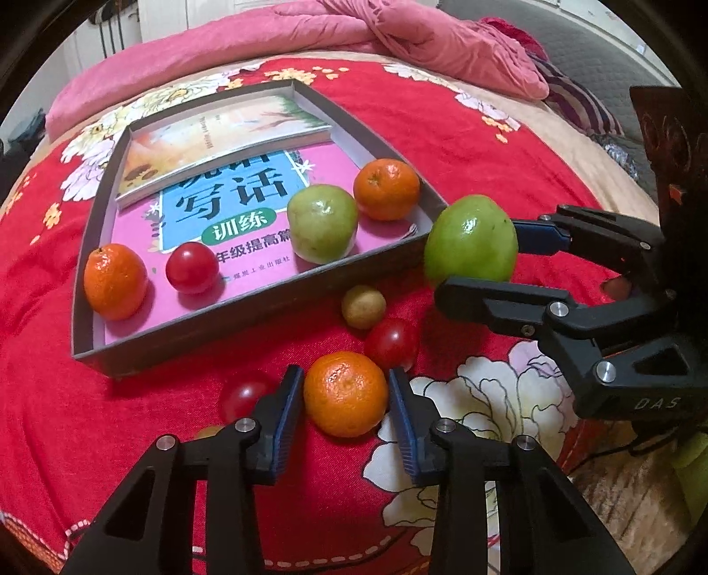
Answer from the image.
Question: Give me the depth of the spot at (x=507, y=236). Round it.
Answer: 10 cm

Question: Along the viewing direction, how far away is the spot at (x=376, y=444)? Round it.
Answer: 12 cm

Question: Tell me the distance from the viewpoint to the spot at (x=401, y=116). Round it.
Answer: 26 cm

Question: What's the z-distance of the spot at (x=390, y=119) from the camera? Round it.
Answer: 25 cm

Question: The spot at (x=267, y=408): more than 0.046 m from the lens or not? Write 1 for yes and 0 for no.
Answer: 1

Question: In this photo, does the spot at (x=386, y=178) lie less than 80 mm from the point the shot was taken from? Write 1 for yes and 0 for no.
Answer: 0

